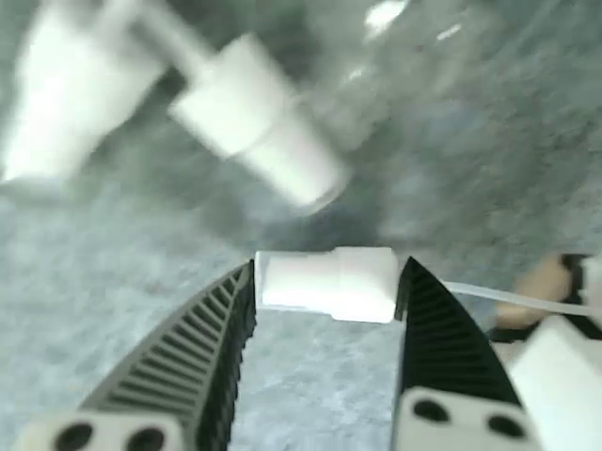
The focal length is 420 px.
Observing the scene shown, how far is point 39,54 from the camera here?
0.301ft

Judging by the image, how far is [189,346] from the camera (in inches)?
3.81

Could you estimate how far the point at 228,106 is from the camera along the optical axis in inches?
3.94

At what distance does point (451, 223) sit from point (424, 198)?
15 millimetres

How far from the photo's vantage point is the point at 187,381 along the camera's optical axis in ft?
0.286

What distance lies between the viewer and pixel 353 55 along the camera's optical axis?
0.114 meters

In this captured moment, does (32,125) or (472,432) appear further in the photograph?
(32,125)

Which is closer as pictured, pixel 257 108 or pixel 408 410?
pixel 408 410

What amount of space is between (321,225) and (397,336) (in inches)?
2.37

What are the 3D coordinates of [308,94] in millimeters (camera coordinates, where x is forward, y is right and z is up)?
(117, 2, 38)

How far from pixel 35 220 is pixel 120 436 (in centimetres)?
7.7

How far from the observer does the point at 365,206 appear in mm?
138

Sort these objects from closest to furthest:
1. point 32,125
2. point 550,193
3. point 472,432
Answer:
point 472,432 < point 32,125 < point 550,193

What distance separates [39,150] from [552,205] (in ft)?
0.516

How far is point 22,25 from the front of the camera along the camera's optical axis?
96 millimetres

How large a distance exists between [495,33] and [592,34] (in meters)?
0.031

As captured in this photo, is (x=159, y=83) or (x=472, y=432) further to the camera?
(x=159, y=83)

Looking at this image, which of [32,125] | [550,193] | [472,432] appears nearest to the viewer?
[472,432]

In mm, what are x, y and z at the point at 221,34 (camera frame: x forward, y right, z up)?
(107, -20, 50)

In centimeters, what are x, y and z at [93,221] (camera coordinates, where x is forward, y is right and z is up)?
(12.4, -6.1, 0.3)

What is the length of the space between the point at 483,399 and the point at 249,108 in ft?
0.261

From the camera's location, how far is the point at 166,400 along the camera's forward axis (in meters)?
0.082

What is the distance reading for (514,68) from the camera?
4.87 inches
